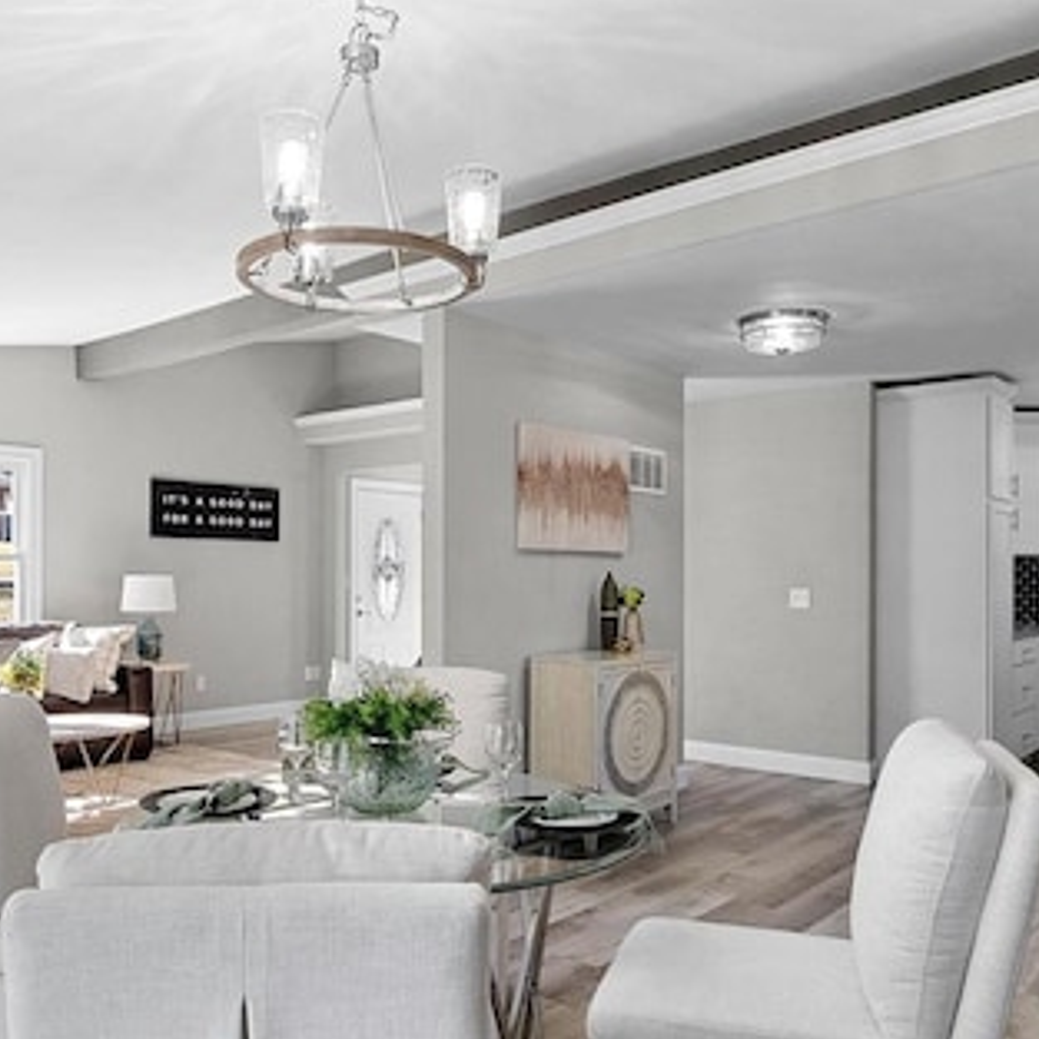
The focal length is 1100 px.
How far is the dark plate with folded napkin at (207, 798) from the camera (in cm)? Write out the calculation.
Opposite edges: (139, 805), (276, 796)
Real span ≈ 29.5 cm
Span in the image = √((276 − 139)² + (805 − 796)²) = 137 px
Depth = focal length × real span ÷ span in the image = 1100 × 29.5 ÷ 137 = 236.9 cm
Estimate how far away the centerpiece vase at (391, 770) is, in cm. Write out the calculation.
Opposite edges: (334, 771), (445, 771)
Real span ≈ 23.0 cm
Span in the image = 445 − 334 = 111 px
Depth = focal length × real span ÷ span in the image = 1100 × 23.0 ÷ 111 = 227.9 cm
